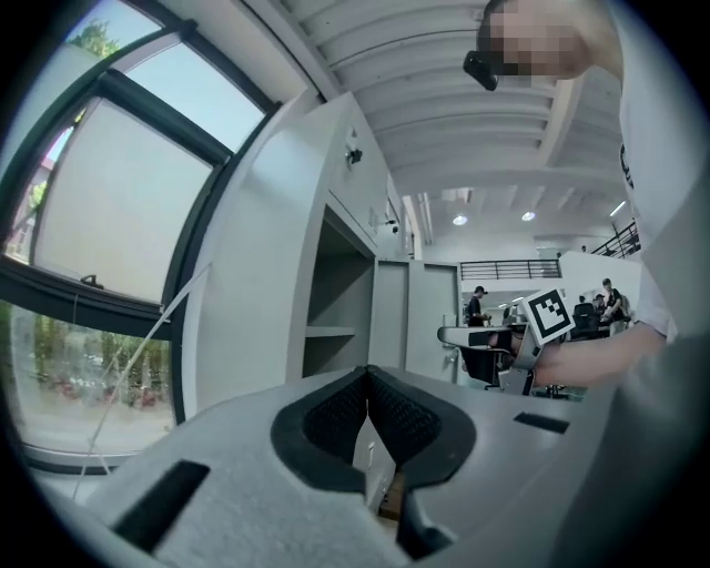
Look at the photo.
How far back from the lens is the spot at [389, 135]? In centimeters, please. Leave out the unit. 134.0
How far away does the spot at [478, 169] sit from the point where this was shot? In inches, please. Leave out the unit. 50.5
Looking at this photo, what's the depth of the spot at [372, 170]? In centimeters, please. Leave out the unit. 47.3
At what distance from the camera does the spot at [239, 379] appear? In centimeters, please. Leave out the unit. 22.8
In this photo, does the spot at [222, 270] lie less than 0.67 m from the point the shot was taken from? yes
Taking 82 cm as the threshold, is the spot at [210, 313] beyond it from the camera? no
